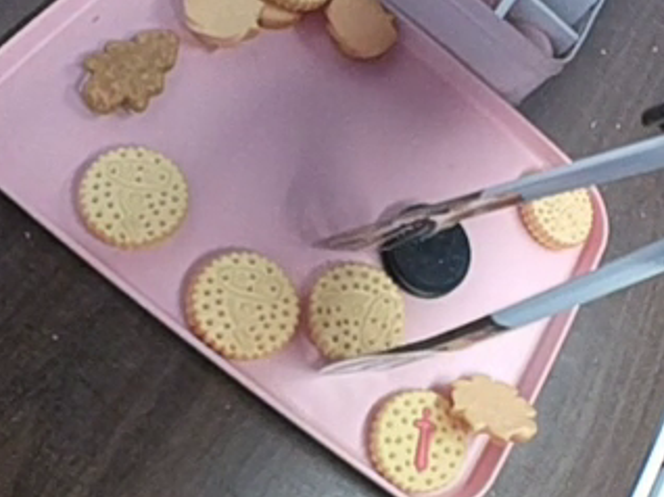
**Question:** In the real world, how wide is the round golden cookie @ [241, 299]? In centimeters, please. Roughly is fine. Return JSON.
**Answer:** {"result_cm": 5}

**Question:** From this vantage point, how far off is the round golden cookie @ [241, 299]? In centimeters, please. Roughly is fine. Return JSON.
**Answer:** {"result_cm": 30}

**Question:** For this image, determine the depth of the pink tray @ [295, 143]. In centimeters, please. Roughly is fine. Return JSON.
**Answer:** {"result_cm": 34}

